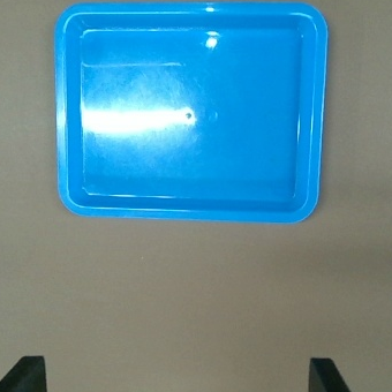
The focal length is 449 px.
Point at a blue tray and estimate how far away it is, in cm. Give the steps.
Location: (190, 10)
Opposite edges: (56, 113), (323, 113)
Apparent size = 323 - 56 = 267 px
Real size ≈ 33.5 cm
Distance = focal length × real size / apparent size = 449 × 33.5 / 267 = 56.3 cm
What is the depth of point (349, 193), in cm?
58.1
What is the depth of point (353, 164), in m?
0.575
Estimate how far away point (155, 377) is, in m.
0.637
